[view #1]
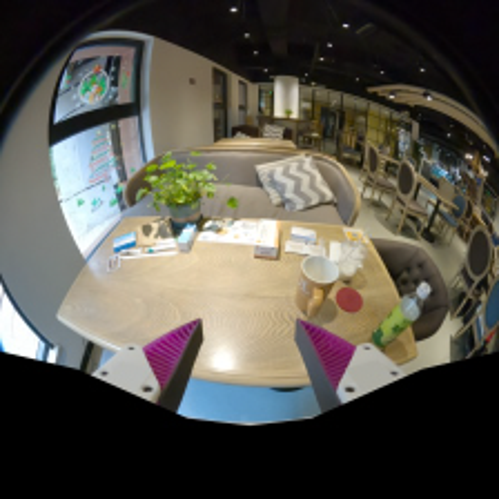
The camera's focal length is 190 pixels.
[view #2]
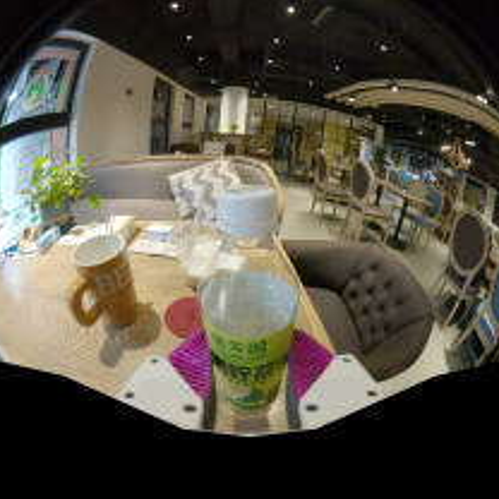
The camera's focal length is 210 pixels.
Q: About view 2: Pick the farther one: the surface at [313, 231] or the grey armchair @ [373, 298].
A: The surface at [313, 231]
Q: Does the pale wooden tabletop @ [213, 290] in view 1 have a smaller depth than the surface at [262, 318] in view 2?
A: No
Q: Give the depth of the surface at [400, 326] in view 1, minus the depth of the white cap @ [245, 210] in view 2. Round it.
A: 9 inches
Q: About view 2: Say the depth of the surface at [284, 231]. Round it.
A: 95 inches
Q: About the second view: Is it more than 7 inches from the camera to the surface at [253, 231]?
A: No
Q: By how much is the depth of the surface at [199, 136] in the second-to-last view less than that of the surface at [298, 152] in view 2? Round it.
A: 122 inches
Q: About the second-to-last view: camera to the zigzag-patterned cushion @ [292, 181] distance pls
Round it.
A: 52 inches
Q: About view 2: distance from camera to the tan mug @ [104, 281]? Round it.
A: 9 inches
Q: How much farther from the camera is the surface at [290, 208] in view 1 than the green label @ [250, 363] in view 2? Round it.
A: 49 inches
